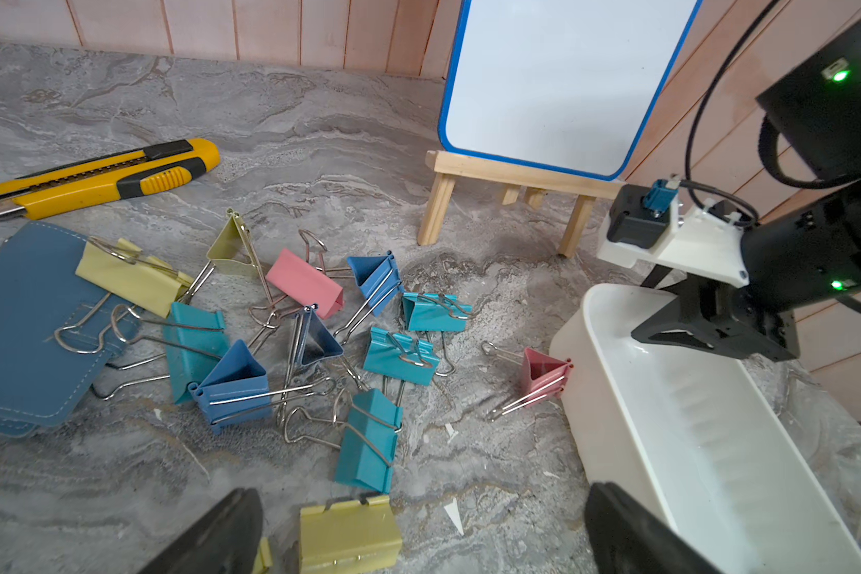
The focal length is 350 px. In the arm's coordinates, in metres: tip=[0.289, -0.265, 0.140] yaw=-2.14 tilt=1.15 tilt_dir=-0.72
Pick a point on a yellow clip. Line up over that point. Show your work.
Yellow clip: pixel (348, 542)
Where the gripper would land: (355, 536)
Offset right in the image ~ -0.003 m
Offset up in the image ~ -0.003 m
Image right, in the arm's axes = (cos(yaw), sin(yaw)) = (cos(-2.14), sin(-2.14)) = (-0.539, -0.842)
Image up, in the arm's axes = (-sin(yaw), cos(yaw)) = (0.842, -0.539)
Move = offset right * image right + offset up * image up = -0.003 * (-0.539, -0.842) + (-0.003) * (0.842, -0.539) = (-0.001, 0.004) m
Goal = tip + move = (0.289, -0.265) + (-0.001, 0.004) = (0.288, -0.261) m
Length of the move = sqrt((-0.001)**2 + 0.004**2) = 0.004 m
Already lined up (within 0.02 m)? 0.004 < 0.02, so yes
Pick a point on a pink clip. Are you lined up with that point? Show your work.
Pink clip: pixel (541, 372)
Where the gripper would land: (355, 536)
Offset right in the image ~ 0.127 m
Offset up in the image ~ 0.100 m
Image right, in the arm's axes = (cos(yaw), sin(yaw)) = (cos(-2.14), sin(-2.14)) = (-0.539, -0.842)
Image up, in the arm's axes = (-sin(yaw), cos(yaw)) = (0.842, -0.539)
Move = offset right * image right + offset up * image up = 0.127 * (-0.539, -0.842) + 0.100 * (0.842, -0.539) = (0.016, -0.161) m
Goal = tip + move = (0.289, -0.265) + (0.016, -0.161) = (0.305, -0.426) m
Length of the move = sqrt(0.016**2 + (-0.161)**2) = 0.162 m
Lined up (within 0.02 m)? 0.162 >= 0.02, so no
